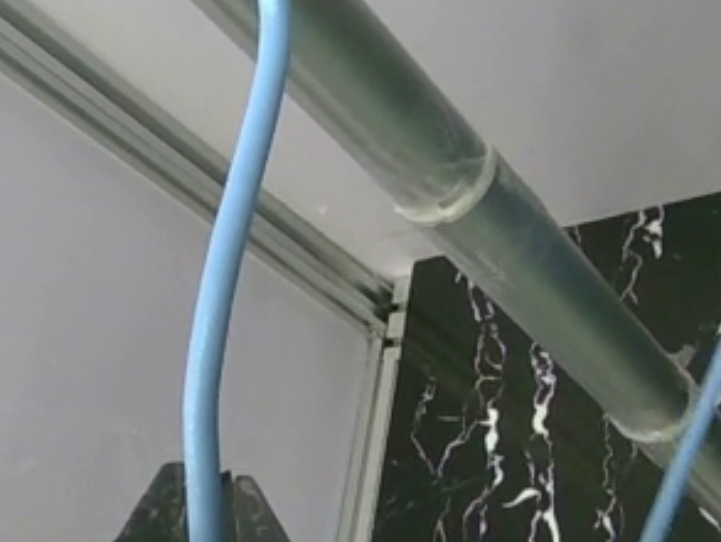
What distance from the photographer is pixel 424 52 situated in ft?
1.750

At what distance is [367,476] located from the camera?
664mm

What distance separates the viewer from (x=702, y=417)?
0.278 meters

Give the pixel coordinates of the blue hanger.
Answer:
[235,213]

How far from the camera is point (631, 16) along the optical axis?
494 millimetres

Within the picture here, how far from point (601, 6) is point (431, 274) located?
270mm

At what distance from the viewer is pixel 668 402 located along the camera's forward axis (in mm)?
264

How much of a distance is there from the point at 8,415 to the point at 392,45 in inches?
15.80

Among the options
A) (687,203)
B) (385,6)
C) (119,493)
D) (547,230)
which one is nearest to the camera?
(547,230)

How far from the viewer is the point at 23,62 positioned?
0.534 meters

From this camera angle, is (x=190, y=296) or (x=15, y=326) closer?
(x=15, y=326)

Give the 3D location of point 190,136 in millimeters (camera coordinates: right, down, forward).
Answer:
(-110, -85, 617)

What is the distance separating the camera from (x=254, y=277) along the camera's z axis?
67.7cm

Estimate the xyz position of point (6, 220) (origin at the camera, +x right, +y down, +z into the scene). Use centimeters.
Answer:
(-19.9, -2.9, 52.4)

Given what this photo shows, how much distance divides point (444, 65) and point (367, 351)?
0.872 ft

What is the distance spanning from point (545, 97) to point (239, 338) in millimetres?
252

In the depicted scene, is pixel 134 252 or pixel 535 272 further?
pixel 134 252

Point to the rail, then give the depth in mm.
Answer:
(429,126), 182 mm

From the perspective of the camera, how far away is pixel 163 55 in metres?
0.559
